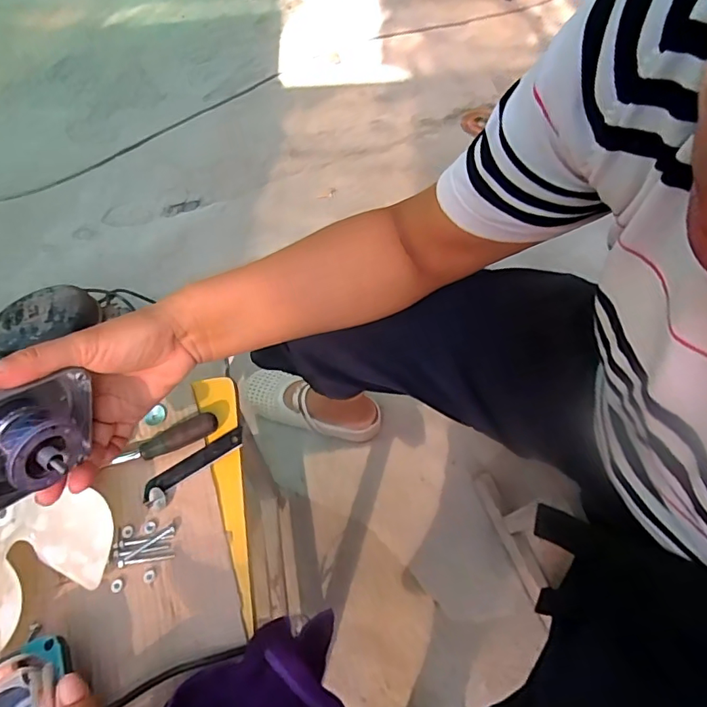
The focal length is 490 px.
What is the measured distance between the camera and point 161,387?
0.356 meters

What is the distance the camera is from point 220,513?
420 mm

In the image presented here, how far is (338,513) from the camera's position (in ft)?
2.792

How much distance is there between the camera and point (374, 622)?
78.4 centimetres

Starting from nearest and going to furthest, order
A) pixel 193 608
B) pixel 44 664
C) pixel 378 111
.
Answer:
pixel 44 664 < pixel 193 608 < pixel 378 111

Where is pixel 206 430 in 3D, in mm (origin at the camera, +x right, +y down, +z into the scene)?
(-133, 66, 439)

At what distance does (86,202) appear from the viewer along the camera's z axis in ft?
3.738

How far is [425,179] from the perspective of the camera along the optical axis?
1225 mm

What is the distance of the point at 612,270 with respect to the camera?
0.964 feet

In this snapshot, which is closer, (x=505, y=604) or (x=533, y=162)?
(x=533, y=162)

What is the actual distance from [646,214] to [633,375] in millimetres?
98

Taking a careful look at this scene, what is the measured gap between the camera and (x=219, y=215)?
45.03 inches

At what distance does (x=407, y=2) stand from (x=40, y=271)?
137.1cm

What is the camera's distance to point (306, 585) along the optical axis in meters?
0.825

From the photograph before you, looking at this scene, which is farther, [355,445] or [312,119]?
[312,119]

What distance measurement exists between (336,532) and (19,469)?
0.636 m

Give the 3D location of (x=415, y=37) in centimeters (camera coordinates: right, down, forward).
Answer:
(18.1, -94.3, 139.2)

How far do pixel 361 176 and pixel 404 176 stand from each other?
108 mm

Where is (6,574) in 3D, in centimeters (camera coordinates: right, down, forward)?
(-25.8, 16.2, 36.0)

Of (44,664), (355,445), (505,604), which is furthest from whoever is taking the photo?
(355,445)

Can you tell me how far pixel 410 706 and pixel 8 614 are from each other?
0.585m

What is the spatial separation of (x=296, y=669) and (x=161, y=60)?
1617 millimetres

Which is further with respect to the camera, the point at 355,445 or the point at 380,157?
the point at 380,157
